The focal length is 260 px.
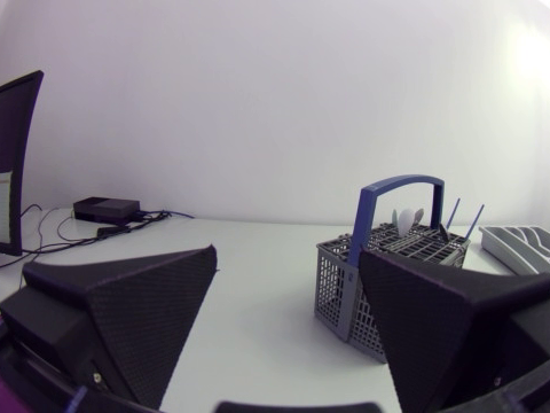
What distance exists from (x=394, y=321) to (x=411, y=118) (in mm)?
812

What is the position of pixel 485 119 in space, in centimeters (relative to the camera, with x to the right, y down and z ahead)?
(75.7, -30.2, 67.3)

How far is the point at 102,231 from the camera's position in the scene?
627mm

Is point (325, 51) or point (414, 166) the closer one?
point (325, 51)

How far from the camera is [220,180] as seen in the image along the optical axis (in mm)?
799

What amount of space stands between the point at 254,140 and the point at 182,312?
72.2cm

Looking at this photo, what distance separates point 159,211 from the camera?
0.81 m

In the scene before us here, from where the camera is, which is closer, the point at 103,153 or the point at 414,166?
the point at 414,166

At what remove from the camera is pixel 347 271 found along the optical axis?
286mm

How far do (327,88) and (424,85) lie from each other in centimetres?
33.2

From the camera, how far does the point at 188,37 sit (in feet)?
2.25

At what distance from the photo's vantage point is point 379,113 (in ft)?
2.33

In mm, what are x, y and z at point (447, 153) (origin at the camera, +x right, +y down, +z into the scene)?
(577, -172, 721)

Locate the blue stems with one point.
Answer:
(457, 203)

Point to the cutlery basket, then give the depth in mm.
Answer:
[343, 288], 295 mm

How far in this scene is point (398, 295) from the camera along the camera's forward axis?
67mm

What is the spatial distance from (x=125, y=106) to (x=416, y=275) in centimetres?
97.1

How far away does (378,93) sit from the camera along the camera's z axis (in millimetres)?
695

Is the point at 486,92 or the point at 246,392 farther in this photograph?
the point at 486,92
